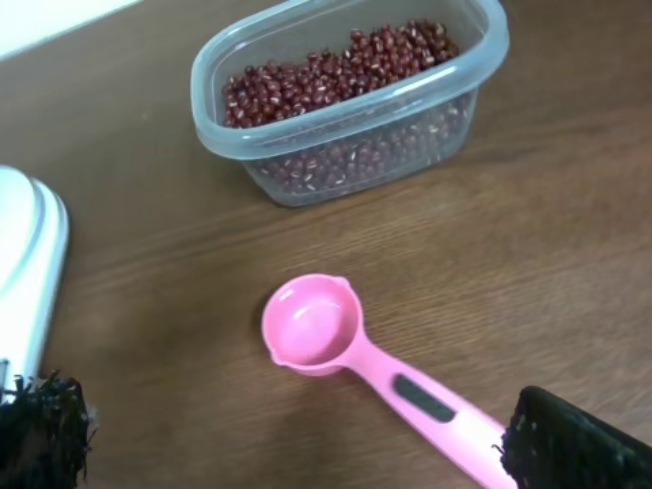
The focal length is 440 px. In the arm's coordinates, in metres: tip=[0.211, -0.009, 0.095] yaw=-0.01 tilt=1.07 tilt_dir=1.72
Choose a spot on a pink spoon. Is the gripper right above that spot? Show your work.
Pink spoon: pixel (317, 341)
Spot straight below the gripper: (376, 478)
Error right in the picture ≈ -0.023 m
Error up in the picture ≈ 0.058 m
Picture right, in the arm's axes = (cos(yaw), sin(yaw)) = (cos(-0.01), sin(-0.01)) = (1.000, -0.010)
Picture up, in the arm's axes = (-sin(yaw), cos(yaw)) = (0.010, 1.000)
Move = error right × picture right + error up × picture up = -0.023 × (1.000, -0.010) + 0.058 × (0.010, 1.000) = (-0.022, 0.058) m
Goal = tip + move = (0.211, -0.009) + (-0.022, 0.058) = (0.189, 0.049) m
Length of the move = √((-0.022)² + 0.058²) = 0.062 m
Lined up (within 0.02 m)? 0.062 ≥ 0.02, so no
